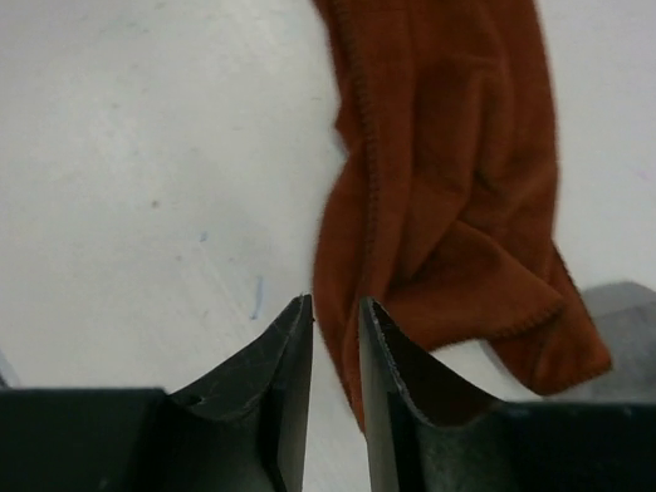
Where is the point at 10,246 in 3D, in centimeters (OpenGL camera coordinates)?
(-17.1, 0.0, -26.8)

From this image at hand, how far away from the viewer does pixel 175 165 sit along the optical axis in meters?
0.270

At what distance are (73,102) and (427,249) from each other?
0.206 m

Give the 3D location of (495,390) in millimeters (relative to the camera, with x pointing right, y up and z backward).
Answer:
(94, -82, -274)

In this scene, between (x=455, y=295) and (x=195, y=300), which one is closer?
(x=455, y=295)

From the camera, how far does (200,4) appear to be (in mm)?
270

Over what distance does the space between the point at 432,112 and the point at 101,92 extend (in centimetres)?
17.8

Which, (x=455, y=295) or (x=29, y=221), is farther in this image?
(x=29, y=221)

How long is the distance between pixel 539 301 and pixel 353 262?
9.4 cm

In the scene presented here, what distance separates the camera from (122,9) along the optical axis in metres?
0.269

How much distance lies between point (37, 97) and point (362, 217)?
188mm

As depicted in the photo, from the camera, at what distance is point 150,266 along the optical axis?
0.270m

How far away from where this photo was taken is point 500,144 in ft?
0.830

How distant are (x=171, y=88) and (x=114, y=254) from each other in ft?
0.312

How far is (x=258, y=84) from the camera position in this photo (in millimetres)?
271

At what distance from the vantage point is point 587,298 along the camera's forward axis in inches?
10.77

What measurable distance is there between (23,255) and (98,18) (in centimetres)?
13.5

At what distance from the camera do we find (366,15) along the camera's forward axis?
259mm

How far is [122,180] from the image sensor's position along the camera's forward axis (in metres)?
0.269

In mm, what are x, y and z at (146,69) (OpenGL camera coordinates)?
(-98, 96, -269)
